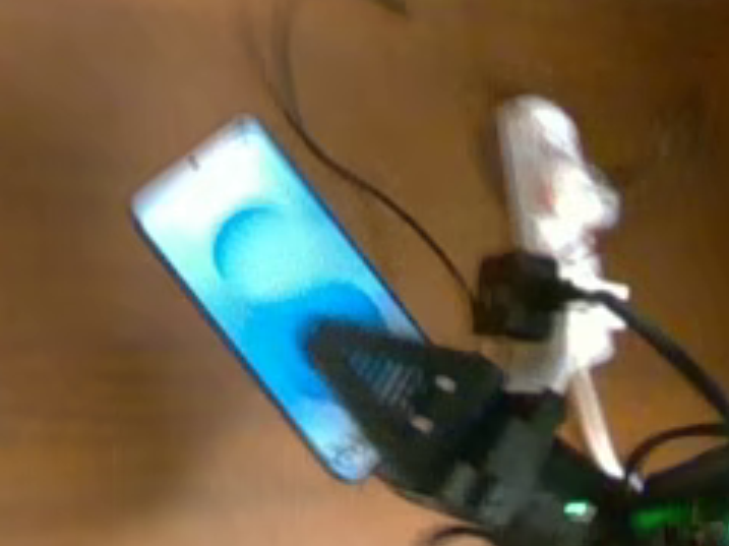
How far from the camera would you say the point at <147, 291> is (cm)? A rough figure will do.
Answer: 59 centimetres
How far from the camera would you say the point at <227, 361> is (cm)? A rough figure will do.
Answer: 62 centimetres
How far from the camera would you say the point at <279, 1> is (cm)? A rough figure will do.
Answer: 71 centimetres
